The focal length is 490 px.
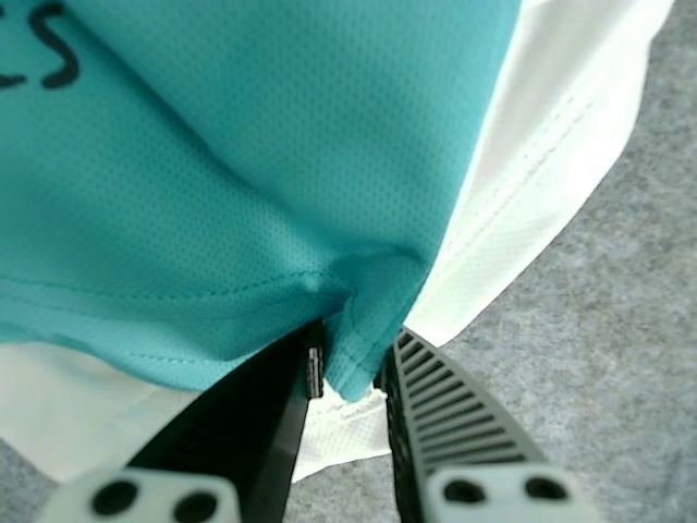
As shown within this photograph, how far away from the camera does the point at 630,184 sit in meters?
0.114

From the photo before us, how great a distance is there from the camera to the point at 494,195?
0.120 meters

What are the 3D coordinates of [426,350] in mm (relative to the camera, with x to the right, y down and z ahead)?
(19, 20, 109)

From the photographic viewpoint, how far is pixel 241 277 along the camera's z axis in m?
0.118

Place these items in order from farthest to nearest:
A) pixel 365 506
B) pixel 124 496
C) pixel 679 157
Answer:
pixel 365 506
pixel 679 157
pixel 124 496

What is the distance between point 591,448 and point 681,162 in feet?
0.281

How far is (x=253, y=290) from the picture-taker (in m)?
0.121

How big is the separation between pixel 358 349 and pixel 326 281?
1.8 cm

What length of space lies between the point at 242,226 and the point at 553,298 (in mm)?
81

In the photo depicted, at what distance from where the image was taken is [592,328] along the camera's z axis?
0.430 feet

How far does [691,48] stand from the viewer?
102 millimetres

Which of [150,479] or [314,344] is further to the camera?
[314,344]

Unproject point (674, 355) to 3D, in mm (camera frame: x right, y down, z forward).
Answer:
(90, 26, 133)

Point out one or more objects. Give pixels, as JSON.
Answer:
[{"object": "white shirt", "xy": [545, 185]}, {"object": "teal shirt", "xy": [241, 163]}]

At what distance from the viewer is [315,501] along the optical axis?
0.520ft

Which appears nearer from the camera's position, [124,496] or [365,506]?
[124,496]

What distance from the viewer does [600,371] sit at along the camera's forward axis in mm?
136
